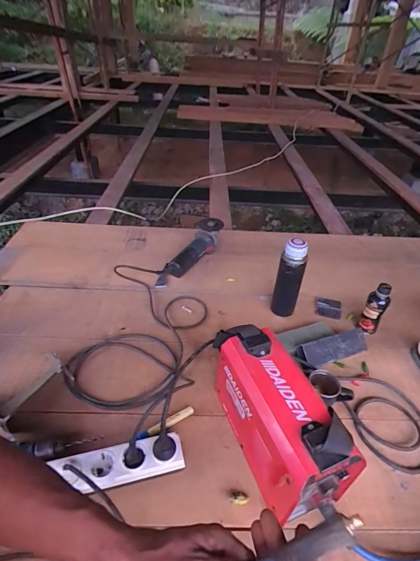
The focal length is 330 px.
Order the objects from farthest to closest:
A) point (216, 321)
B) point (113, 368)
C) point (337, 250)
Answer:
point (337, 250), point (216, 321), point (113, 368)

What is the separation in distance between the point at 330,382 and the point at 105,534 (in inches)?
20.45

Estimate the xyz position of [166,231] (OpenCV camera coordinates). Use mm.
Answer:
(-163, -185, 1233)

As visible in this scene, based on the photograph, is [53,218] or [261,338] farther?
[53,218]

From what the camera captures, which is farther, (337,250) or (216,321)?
(337,250)

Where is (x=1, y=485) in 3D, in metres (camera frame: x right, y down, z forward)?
(-0.189, 0.185, 0.296)

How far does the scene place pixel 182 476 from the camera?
0.58 metres

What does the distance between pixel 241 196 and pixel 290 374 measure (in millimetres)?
1478

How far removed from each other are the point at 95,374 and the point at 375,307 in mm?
689

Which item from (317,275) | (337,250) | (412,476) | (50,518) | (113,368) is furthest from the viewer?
(337,250)

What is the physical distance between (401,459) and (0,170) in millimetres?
2184

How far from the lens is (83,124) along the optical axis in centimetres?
244.5

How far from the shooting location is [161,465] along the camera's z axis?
552 mm

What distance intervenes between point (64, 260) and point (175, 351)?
518 millimetres

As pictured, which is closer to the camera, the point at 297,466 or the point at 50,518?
the point at 50,518

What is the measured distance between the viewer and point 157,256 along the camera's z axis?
1070 millimetres

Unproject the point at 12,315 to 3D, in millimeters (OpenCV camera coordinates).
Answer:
(-514, 92, 848)

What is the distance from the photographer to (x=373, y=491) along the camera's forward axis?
0.57m

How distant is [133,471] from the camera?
1.774 feet

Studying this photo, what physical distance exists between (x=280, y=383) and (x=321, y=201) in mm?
1206

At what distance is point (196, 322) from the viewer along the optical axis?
871mm

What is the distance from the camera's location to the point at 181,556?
27.9 cm

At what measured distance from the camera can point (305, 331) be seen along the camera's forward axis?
830 millimetres
